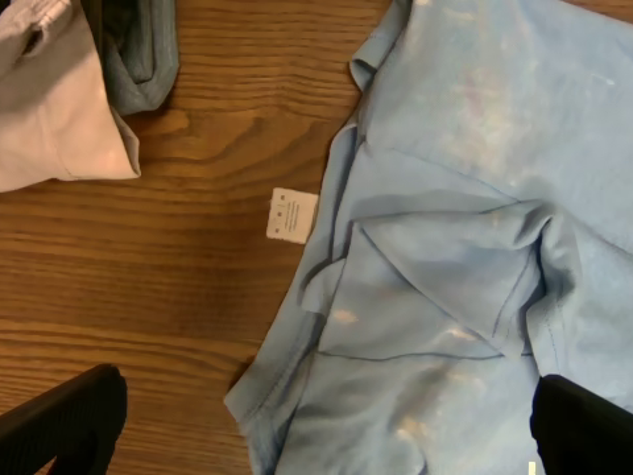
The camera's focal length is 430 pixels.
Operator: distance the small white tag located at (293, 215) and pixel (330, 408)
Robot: Close to 0.102 meters.
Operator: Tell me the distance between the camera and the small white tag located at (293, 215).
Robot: 0.227 meters from the camera.
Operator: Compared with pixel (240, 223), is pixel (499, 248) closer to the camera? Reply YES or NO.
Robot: YES
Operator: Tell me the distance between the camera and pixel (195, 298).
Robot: Its depth is about 0.238 meters.
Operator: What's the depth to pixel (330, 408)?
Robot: About 0.222 meters.
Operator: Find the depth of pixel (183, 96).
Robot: 0.227 meters from the camera.
